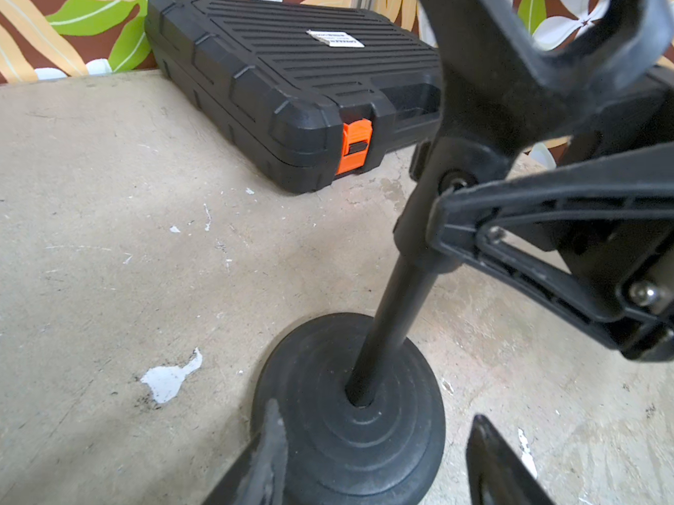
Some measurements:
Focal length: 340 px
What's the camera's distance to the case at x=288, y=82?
around 30.3 cm

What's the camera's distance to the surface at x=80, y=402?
around 19.0 cm

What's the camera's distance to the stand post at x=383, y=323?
around 13.8 cm

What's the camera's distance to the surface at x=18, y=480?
around 16.7 cm

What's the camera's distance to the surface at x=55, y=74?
around 41.1 cm

